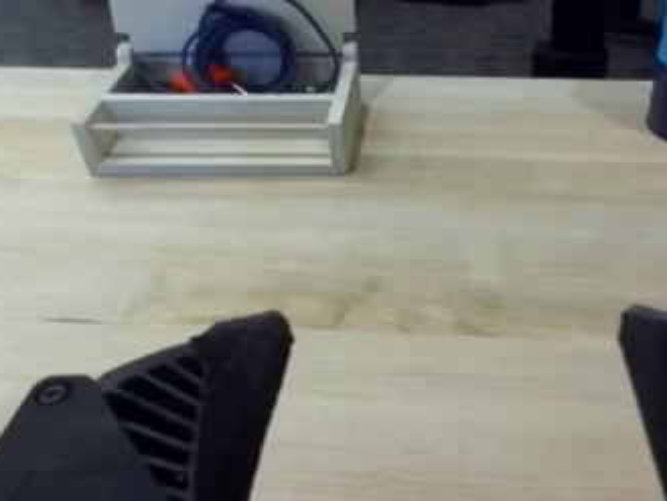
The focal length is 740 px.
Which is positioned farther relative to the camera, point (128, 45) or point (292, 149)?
point (128, 45)

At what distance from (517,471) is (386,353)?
9.8 cm

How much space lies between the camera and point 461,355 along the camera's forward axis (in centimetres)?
38.4

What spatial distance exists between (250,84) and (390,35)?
2.501m

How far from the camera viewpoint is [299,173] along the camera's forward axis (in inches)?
21.15

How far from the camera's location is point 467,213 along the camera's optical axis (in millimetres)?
483

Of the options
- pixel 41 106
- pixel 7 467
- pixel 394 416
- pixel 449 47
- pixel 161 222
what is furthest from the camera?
pixel 449 47

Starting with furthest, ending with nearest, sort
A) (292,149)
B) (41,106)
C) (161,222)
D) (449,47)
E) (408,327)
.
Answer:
(449,47) > (41,106) > (292,149) > (161,222) > (408,327)

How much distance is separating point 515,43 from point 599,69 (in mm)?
1427

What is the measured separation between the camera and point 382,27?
119.30 inches

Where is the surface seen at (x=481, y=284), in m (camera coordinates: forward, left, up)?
(0.427, -0.087, -0.020)

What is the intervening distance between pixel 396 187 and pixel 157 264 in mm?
164

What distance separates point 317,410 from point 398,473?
2.19 inches

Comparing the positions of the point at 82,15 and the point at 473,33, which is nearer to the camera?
the point at 473,33

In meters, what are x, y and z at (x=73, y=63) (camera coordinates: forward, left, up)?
(2.968, 0.948, 0.692)

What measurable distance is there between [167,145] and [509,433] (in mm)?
339

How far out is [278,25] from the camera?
57.5 centimetres

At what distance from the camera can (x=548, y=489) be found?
1.034ft

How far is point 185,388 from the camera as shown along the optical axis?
157 mm

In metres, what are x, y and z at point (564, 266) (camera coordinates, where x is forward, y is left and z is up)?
(0.430, -0.138, -0.010)

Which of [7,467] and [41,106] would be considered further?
[41,106]

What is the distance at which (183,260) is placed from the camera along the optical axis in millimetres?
474

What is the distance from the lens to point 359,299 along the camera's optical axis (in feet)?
1.404
